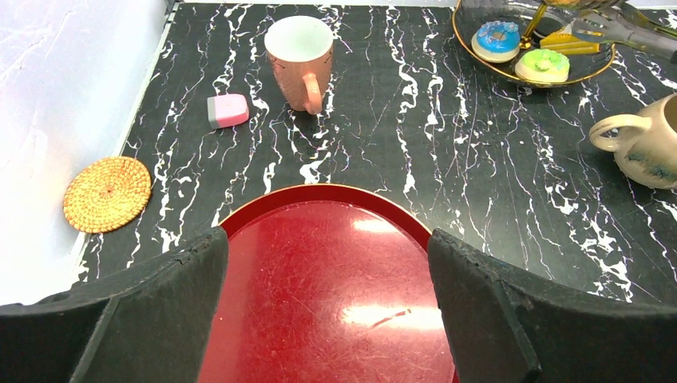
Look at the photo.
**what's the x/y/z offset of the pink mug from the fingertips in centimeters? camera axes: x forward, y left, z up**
(26.8, 3.7, 21.0)

